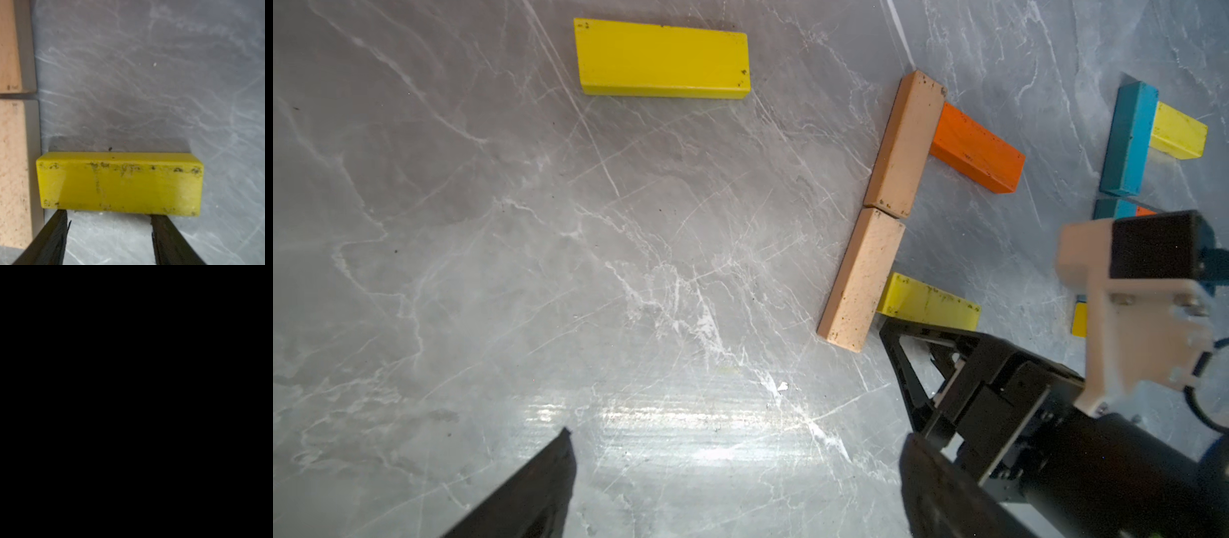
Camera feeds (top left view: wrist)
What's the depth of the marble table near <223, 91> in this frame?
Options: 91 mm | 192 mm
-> 91 mm
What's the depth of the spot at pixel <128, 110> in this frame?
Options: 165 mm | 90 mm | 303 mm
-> 90 mm
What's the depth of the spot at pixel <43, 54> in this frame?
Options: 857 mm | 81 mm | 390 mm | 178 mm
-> 81 mm
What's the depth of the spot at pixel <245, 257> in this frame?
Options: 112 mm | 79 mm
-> 112 mm
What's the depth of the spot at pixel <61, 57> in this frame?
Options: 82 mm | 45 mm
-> 82 mm
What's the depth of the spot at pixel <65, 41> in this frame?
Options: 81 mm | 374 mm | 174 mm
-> 81 mm
